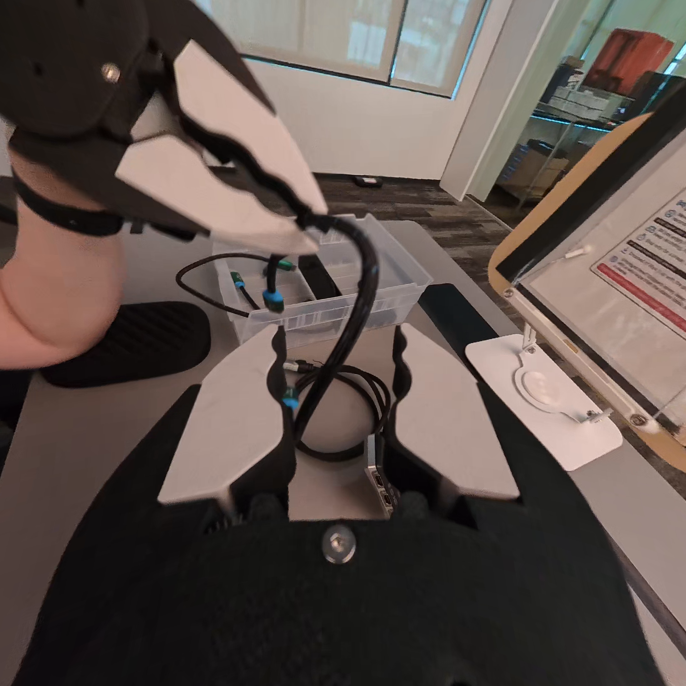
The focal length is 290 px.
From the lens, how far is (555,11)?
227.5cm

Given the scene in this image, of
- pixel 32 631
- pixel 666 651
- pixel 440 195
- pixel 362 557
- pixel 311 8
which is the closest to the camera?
pixel 362 557

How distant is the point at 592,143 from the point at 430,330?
4008mm

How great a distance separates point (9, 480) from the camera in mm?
274

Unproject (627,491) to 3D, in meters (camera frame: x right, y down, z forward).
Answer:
(0.381, 0.198, 0.385)

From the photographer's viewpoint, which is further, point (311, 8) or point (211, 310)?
point (311, 8)

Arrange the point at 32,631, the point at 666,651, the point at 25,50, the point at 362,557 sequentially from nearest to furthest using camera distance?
1. the point at 362,557
2. the point at 25,50
3. the point at 32,631
4. the point at 666,651

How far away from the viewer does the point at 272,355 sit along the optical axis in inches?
4.10

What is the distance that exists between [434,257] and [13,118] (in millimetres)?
696

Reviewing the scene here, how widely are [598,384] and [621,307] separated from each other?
8.7 centimetres

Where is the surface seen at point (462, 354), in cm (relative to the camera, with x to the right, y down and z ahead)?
(20.7, 2.0, 49.7)

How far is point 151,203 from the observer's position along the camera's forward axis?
12.5 centimetres

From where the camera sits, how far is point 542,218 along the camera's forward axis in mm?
380

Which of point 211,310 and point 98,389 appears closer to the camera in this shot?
point 98,389

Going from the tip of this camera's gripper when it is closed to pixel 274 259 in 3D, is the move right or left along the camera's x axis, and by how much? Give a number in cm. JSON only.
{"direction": "left", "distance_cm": 4.8}

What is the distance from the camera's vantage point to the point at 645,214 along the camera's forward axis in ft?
0.988

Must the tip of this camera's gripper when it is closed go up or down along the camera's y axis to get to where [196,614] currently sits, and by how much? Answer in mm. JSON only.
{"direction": "down", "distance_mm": 47}

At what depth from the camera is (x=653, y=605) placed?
0.303m

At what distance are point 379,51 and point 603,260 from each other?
300.6cm

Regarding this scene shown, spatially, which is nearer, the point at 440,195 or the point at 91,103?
the point at 91,103

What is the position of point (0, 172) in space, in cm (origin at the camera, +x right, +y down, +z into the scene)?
(-215.5, -107.2, 180.9)

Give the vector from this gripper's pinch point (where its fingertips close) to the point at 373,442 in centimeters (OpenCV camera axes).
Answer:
(3.0, 10.3, 13.2)

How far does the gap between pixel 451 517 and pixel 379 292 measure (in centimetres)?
36.0

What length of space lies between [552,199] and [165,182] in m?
0.445

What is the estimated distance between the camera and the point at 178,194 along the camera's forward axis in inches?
5.03

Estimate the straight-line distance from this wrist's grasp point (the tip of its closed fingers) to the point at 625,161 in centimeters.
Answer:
40.6

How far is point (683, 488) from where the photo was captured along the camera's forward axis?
48.91 inches
